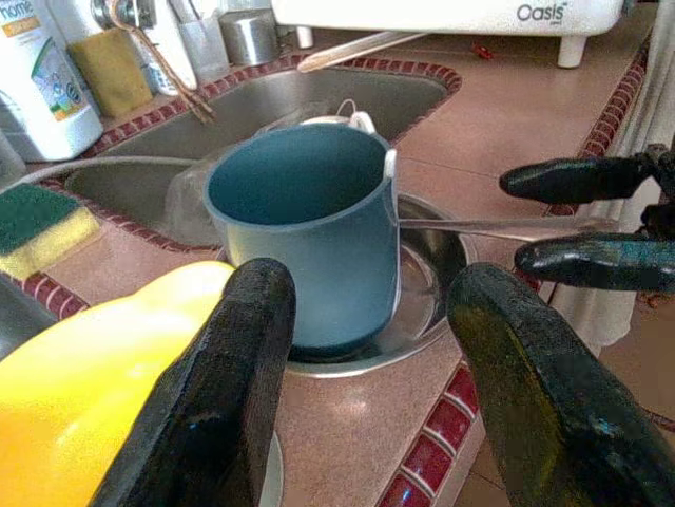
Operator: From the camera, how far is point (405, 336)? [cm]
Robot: approximately 21.8 centimeters
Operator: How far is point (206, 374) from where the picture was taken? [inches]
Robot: approximately 2.5 inches
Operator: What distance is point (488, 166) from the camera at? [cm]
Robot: approximately 33.5 centimeters
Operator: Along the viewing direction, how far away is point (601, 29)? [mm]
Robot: approximately 425 millimeters
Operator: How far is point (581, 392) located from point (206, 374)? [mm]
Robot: approximately 55 millimeters
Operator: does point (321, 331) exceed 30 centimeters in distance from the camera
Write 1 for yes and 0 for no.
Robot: 0
